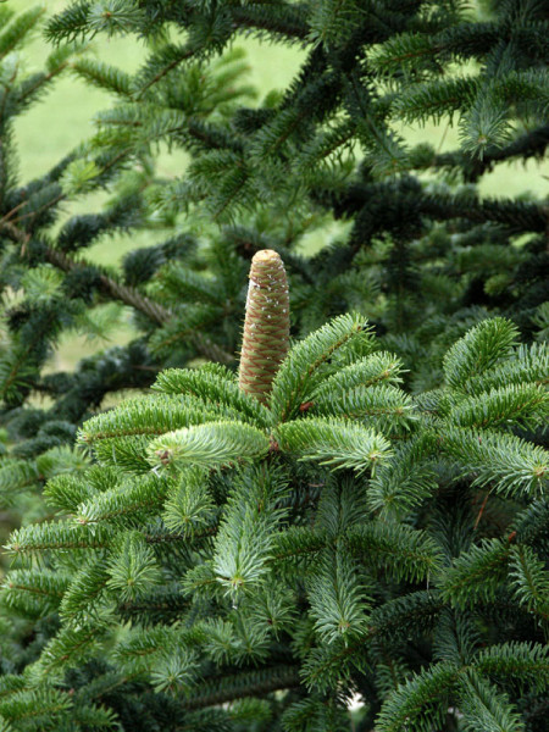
The width across the upright cone at pixel (265, 325) works out to 0.042 meters.
The upright cone at pixel (265, 325) appears at a camera distance of 1.136 meters.
At full length, the upright cone at pixel (265, 325) measures close to 0.145 meters.
